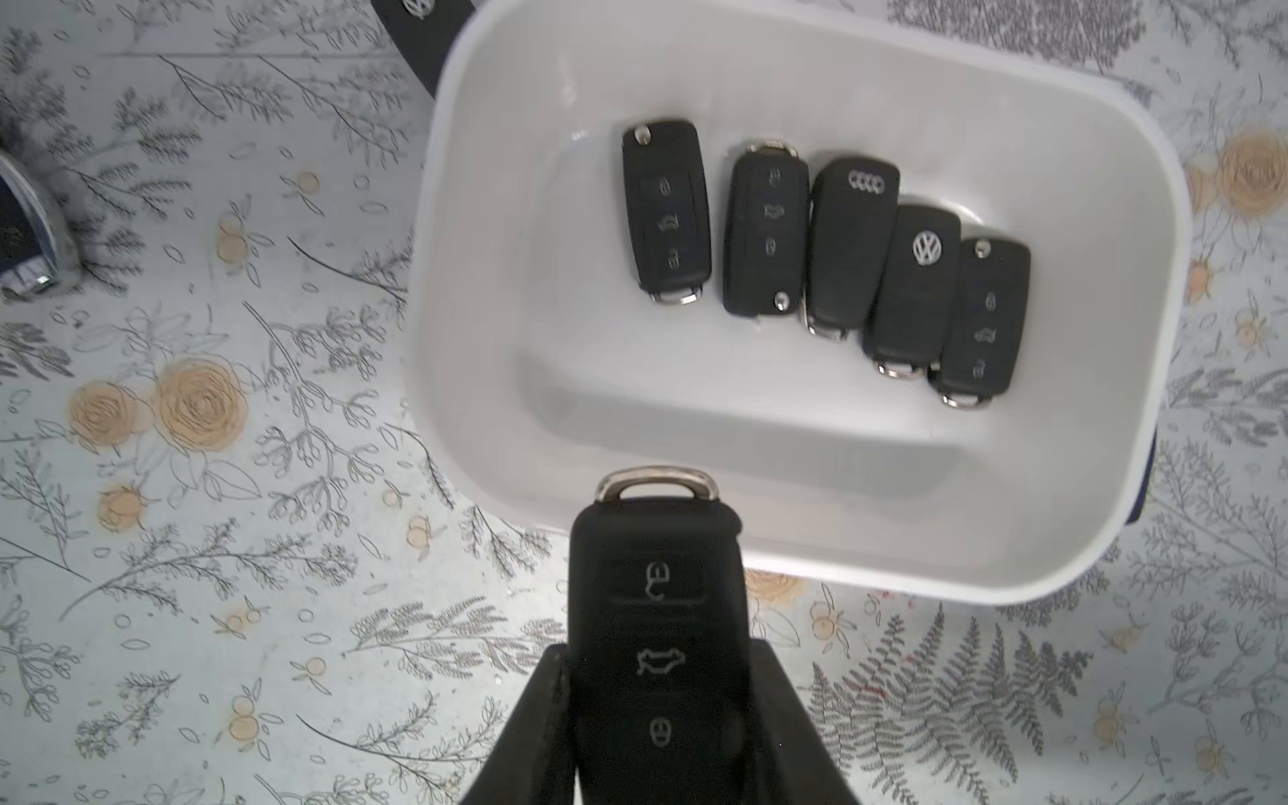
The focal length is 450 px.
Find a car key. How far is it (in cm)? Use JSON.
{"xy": [668, 219], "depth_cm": 18.3}
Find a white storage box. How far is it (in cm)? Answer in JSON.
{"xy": [570, 381], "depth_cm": 20.3}
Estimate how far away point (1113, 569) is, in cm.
22.4
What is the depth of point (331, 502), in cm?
20.5
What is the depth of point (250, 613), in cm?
20.6
